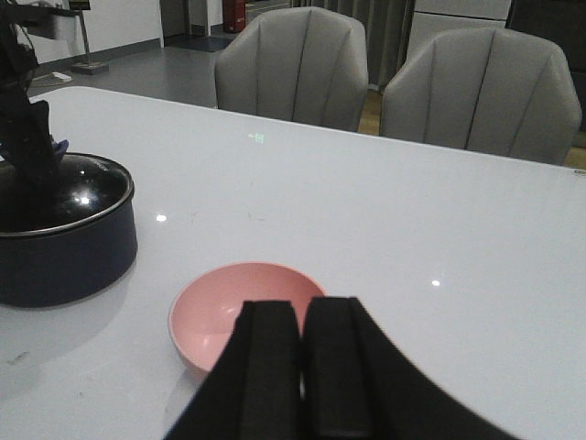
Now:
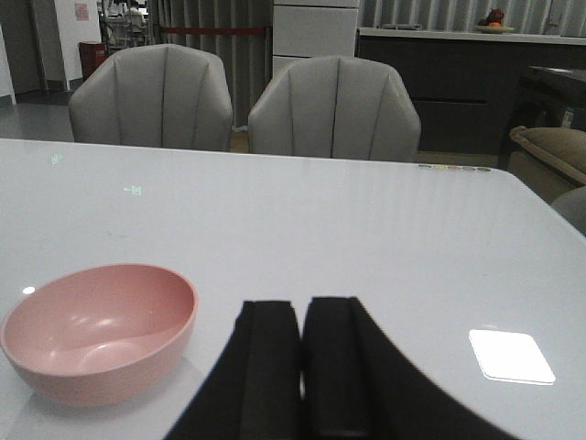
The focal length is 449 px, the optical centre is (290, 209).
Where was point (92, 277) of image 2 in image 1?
[239, 273]
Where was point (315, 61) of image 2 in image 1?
[466, 33]
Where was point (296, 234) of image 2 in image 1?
[426, 242]
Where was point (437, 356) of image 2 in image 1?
[569, 415]
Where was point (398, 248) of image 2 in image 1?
[539, 277]
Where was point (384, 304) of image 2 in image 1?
[516, 343]
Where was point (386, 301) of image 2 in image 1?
[519, 339]
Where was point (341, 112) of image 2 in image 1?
[487, 92]
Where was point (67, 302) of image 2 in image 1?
[218, 292]
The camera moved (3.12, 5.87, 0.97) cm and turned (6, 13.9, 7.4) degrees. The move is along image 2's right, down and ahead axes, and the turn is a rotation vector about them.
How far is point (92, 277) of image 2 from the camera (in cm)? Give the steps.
Match in image 1: (239, 273)
Lens distortion: small
With the camera's turn undone = (239, 273) rotated by (-6, -13.9, -7.4) degrees = (134, 341)
Parallax in y = 341 − 277 = 64 px
Pixels from centre = 341 − 209 = 132 px
Depth = (focal length × move down − pixels from centre × move ahead) / parallax = (449 × 5.87 − 132 × 0.97) / 64 = (2635.63 − 128.04) / 64 = 2507.59 / 64 = 39.2 cm
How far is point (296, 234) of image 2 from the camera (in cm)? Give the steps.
Match in image 1: (426, 242)
Lens distortion: small
With the camera's turn undone = (426, 242) rotated by (-6, -13.9, -7.4) degrees = (320, 277)
Parallax in y = 277 − 234 = 43 px
Pixels from centre = 277 − 209 = 68 px
Depth = (focal length × move down − pixels from centre × move ahead) / parallax = (449 × 5.87 − 68 × 0.97) / 43 = (2635.63 − 65.96) / 43 = 2569.67 / 43 = 59.8 cm
